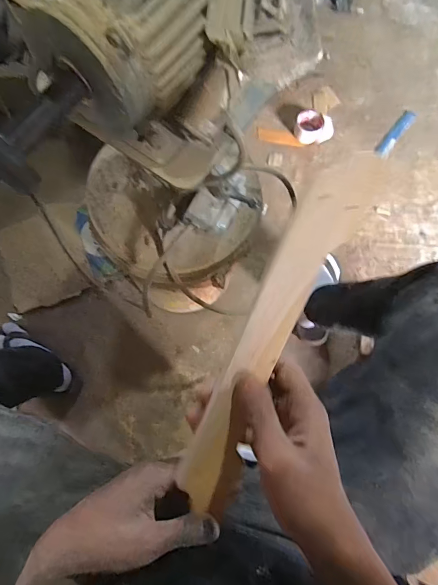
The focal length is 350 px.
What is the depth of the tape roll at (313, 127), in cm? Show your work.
Edges: (293, 130), (334, 130)
Physical span: about 12.2 cm
Span in pixels = 334 - 293 = 41 px
Depth = focal length * physical span / span in pixels = 350 * 12.2 / 41 = 104.1 cm
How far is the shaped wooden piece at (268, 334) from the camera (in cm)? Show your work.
Edges: (360, 151), (189, 502)
Physical span: about 27.1 cm
Span in pixels = sqrt((360 - 189)^2 + (502 - 151)^2) = 390 px
Depth = focal length * physical span / span in pixels = 350 * 27.1 / 390 = 24.3 cm
